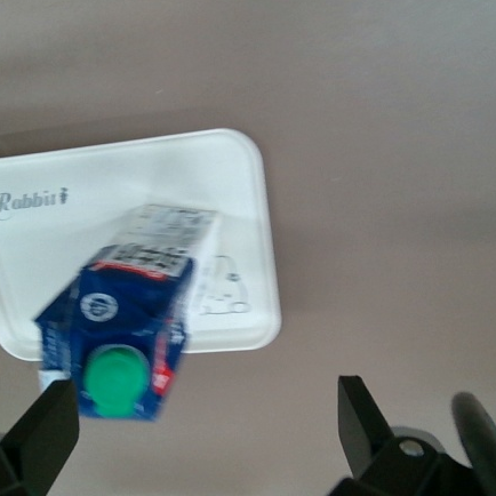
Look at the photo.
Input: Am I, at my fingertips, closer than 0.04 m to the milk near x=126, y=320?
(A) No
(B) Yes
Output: A
